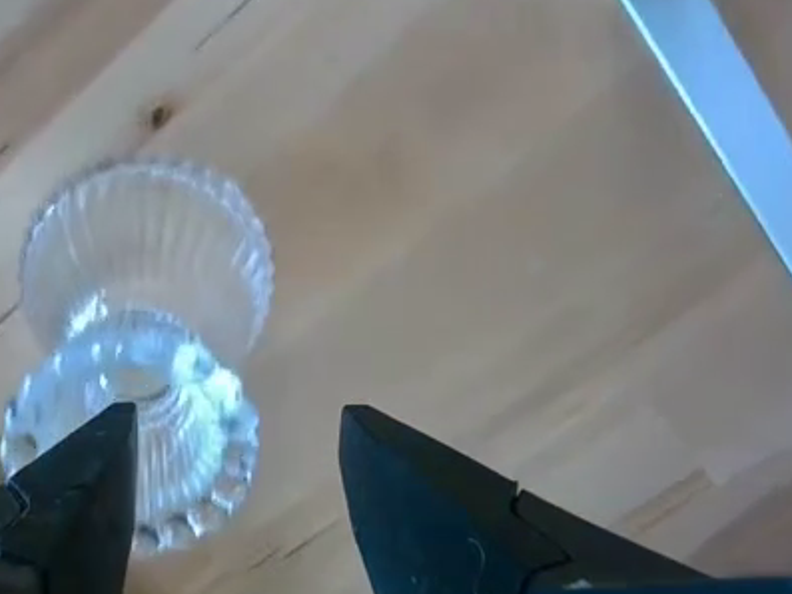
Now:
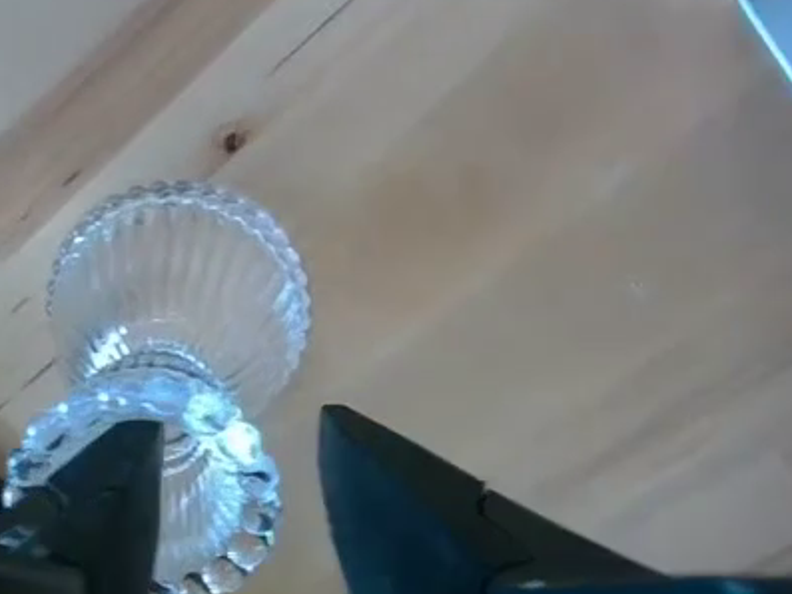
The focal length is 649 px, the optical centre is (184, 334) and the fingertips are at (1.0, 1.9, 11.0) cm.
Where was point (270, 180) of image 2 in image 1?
[203, 152]
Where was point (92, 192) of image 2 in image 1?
[28, 163]
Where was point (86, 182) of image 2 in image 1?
[17, 153]
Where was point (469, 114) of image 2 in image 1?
[380, 95]
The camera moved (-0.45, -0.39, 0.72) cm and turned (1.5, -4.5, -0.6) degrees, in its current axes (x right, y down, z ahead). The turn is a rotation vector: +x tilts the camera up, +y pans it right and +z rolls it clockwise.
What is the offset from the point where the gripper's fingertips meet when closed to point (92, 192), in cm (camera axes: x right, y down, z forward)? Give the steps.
Same point in image 1: (28, 163)
Lens distortion: small, but the parallax is too slight for a reliable depth
Depth ≈ 16.5 cm
Right of the camera = (x − centre x) × depth / focal length = (92 − 184) × 16.5 / 649 = -2.3 cm
Down from the camera = (y − centre y) × depth / focal length = (192 − 334) × 16.5 / 649 = -3.6 cm
Offset = (right, down, depth) − fingertips = (-2.3, -3.6, 16.5) − (1.0, 1.9, 11.0) = (-3.3, -5.5, 5.5) cm
If I closed now, would that point be between the fingertips? no
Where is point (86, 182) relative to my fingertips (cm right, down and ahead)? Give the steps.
Same point in image 1: (17, 153)
Lens distortion: small, but the parallax is too slight for a reliable depth
Depth ≈ 16.4 cm
Right of the camera = (x − centre x) × depth / focal length = (86 − 184) × 16.4 / 649 = -2.5 cm
Down from the camera = (y − centre y) × depth / focal length = (182 − 334) × 16.4 / 649 = -3.8 cm
Offset = (right, down, depth) − fingertips = (-2.5, -3.8, 16.4) − (1.0, 1.9, 11.0) = (-3.5, -5.7, 5.4) cm
If I closed now, would that point be between the fingertips? no
